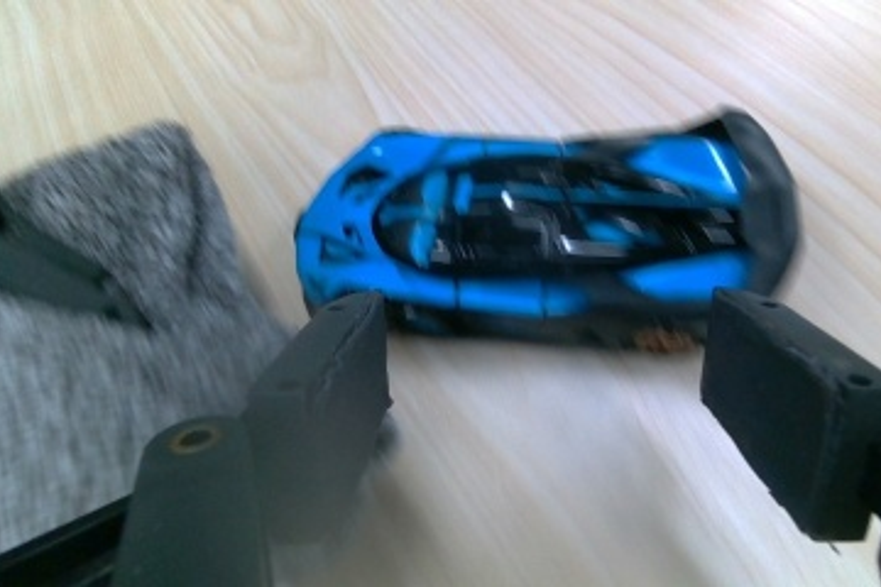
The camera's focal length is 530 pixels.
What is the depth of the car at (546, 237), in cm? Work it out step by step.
Actual size ≈ 14.8 cm
Edge pixels: (298, 252), (798, 223)
Size in the image = √((798 - 298)² + (252 - 223)²) = 501 px
Distance = focal length · actual size / size in the image = 530 · 14.8 / 501 = 15.7 cm
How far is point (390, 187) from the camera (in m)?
0.17
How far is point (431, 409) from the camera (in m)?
0.16
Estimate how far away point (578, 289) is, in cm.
14.5
